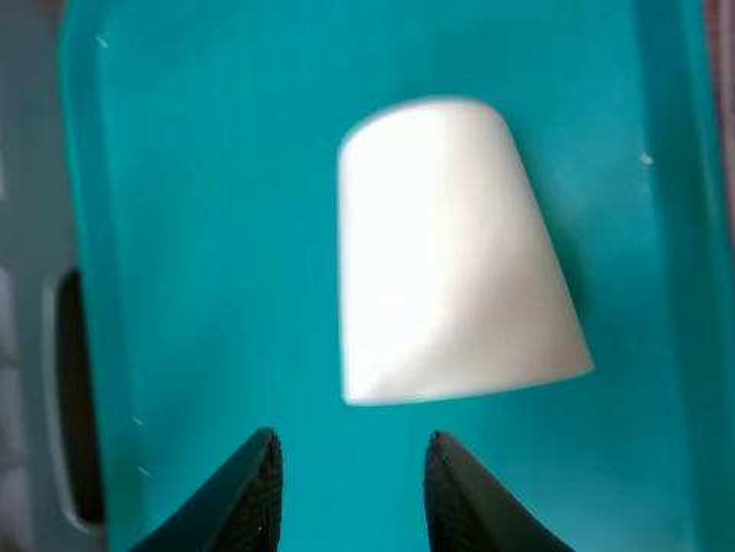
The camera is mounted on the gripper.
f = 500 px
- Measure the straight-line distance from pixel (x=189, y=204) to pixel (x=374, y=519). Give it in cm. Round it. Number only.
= 18
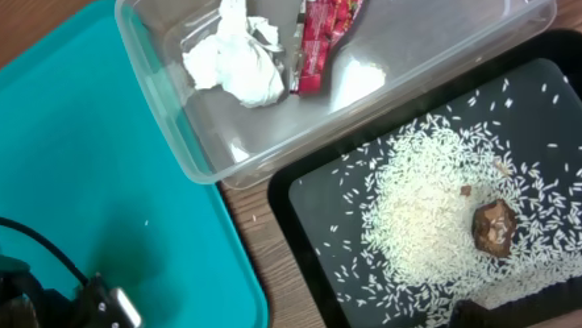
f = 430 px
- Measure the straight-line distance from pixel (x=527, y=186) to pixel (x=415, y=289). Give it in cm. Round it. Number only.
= 12
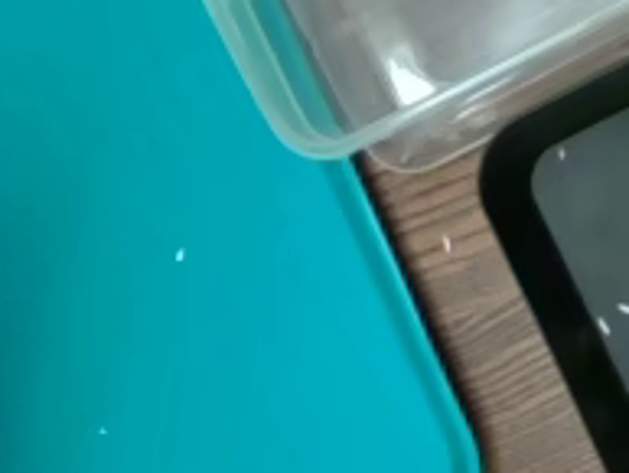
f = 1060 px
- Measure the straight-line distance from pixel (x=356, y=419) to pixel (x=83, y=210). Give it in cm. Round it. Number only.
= 16
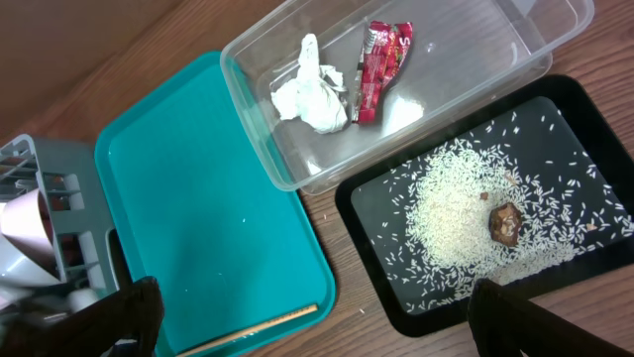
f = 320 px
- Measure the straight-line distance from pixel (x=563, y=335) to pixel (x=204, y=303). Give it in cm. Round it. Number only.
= 48
